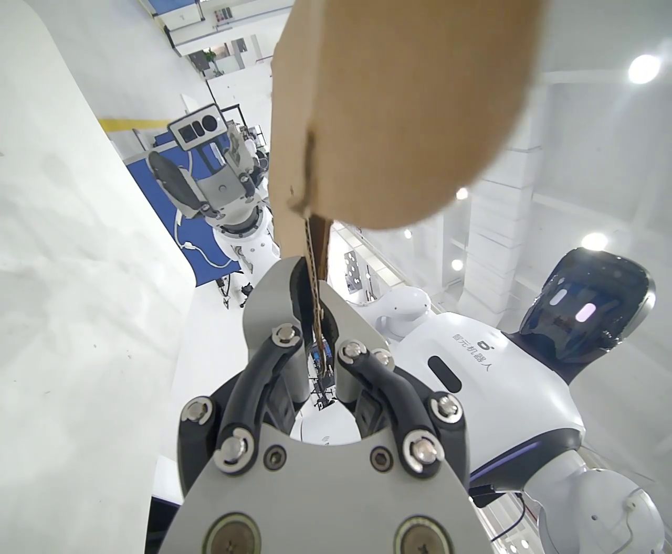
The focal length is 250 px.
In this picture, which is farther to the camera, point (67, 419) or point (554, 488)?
point (554, 488)

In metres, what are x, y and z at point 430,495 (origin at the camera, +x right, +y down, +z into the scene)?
(0.023, 0.047, 0.053)

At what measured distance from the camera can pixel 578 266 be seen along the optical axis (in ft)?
1.47

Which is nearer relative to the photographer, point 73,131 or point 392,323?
point 73,131

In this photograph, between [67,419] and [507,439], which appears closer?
[67,419]

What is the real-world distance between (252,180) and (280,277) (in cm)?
21.5

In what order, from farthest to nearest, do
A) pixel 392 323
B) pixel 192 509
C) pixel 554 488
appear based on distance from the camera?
1. pixel 392 323
2. pixel 554 488
3. pixel 192 509

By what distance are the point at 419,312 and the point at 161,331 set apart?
52.9 cm

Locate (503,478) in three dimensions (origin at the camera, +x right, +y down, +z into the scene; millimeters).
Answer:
(252, 279, 337)

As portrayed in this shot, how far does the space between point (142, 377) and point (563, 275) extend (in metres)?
0.75

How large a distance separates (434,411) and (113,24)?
4534 mm

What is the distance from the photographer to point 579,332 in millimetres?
421

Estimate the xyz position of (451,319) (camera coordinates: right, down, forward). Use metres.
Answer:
(0.235, 0.068, 0.473)

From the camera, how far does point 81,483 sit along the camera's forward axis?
0.21m

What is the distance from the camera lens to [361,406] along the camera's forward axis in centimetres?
8.5

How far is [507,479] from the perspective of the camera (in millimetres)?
337

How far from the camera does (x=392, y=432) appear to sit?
6.6cm

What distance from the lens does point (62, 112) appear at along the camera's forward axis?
0.36 m

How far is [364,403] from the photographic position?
0.08 meters

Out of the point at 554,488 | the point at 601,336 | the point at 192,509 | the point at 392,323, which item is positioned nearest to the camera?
the point at 192,509

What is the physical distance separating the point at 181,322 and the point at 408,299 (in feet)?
1.66

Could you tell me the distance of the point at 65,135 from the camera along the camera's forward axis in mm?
358

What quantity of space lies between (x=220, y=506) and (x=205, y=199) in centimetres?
29.1
